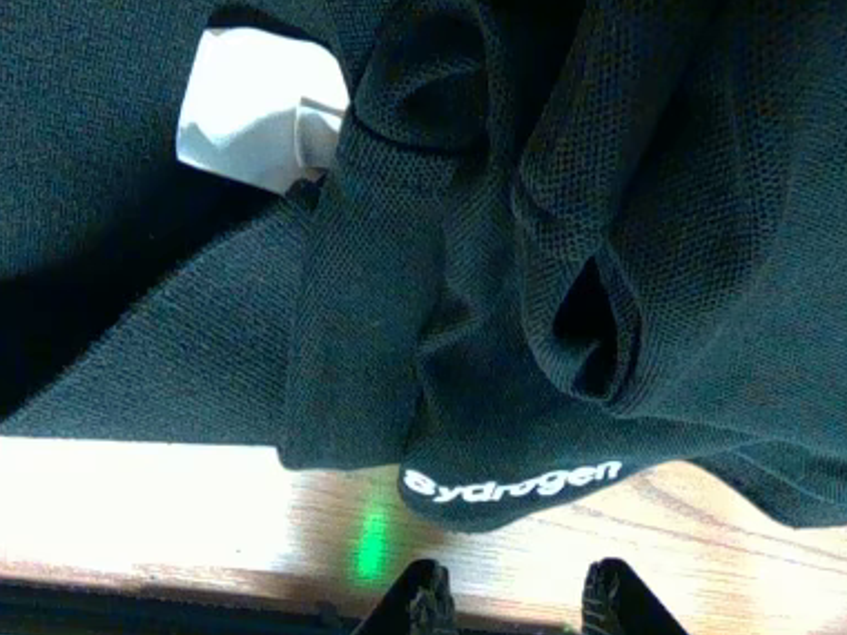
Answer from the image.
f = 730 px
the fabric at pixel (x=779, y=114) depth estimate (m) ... 0.096
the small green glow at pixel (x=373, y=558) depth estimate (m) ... 0.277
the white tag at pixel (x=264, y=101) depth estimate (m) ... 0.123
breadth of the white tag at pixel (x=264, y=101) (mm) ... 25
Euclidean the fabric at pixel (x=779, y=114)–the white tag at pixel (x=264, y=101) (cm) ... 8.3
